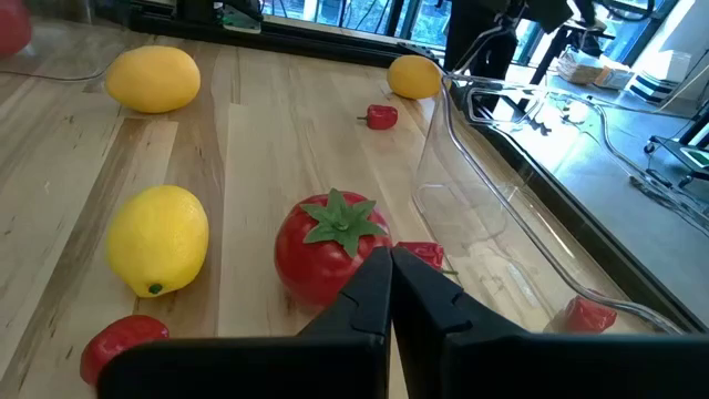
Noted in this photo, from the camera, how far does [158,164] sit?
0.29 m

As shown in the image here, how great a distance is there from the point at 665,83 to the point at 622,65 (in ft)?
1.65

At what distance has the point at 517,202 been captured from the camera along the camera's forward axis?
0.38 meters

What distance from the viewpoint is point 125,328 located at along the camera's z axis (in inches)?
6.49

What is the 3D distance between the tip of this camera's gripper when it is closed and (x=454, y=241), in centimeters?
20.6

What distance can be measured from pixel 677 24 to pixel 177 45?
5438 millimetres

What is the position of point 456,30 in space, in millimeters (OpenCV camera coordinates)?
(104, -189, 397)

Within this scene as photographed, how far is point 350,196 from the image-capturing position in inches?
8.47

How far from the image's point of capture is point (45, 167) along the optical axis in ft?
0.84

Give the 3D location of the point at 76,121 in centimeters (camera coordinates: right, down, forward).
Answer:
(-24.2, -6.8, 30.2)

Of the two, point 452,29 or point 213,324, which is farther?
point 452,29

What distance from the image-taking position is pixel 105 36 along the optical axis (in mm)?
440

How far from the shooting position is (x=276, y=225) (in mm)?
268

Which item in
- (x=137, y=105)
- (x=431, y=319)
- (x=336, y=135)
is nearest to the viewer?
(x=431, y=319)

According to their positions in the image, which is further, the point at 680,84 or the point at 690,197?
the point at 680,84

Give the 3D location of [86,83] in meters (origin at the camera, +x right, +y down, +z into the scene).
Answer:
(-0.271, -0.115, 0.350)

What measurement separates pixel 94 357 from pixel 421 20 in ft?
11.53

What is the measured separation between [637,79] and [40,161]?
548.6 centimetres

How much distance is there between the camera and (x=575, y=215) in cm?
35.1

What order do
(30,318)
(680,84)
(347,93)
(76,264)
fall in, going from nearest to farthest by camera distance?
(30,318), (76,264), (347,93), (680,84)

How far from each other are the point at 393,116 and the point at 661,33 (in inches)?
209.88

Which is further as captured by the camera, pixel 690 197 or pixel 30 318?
pixel 690 197

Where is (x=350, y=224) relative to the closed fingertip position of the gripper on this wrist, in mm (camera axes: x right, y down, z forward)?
(-17, -6, 87)

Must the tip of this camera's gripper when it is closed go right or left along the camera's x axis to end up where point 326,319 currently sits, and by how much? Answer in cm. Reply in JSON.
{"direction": "left", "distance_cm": 1.7}

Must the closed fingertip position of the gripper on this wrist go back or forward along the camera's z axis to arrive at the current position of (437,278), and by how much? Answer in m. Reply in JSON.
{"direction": "back", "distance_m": 0.028}

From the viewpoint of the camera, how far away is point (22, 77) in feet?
1.09

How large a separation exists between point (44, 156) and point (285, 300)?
21.3cm
